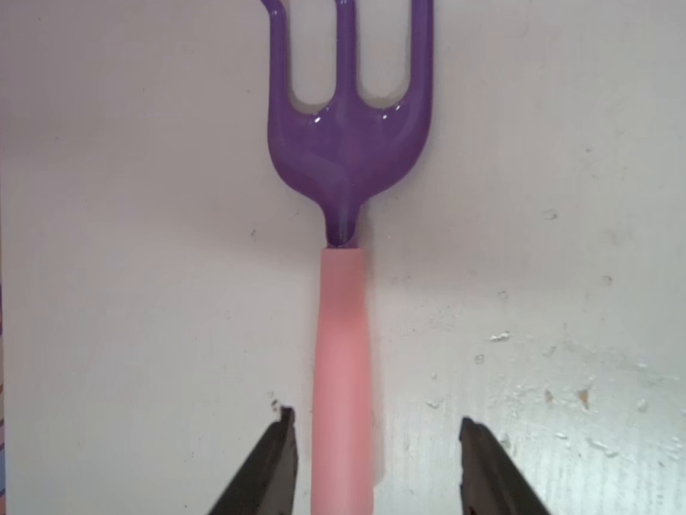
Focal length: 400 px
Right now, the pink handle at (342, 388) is 6.1cm from the gripper tips.
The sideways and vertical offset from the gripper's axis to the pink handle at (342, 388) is 1.2cm left and 3.6cm down.
